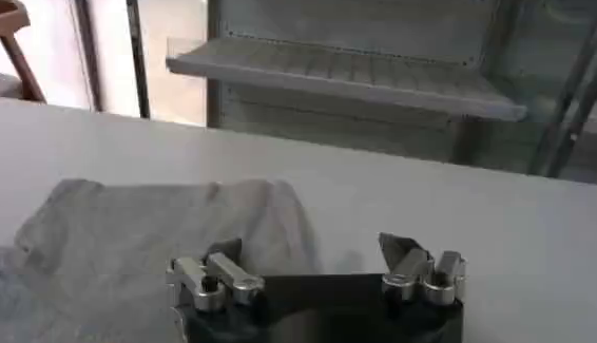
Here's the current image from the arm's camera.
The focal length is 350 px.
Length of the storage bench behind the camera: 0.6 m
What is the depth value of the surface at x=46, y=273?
19.4 centimeters.
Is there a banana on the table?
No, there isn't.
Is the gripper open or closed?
The gripper is open.
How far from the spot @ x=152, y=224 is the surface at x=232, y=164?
10.2 centimeters.
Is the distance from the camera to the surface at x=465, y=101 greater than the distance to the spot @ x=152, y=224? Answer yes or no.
Yes.
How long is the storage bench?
0.6 m
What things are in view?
Grey cloth, white table, empty shelf, gripper
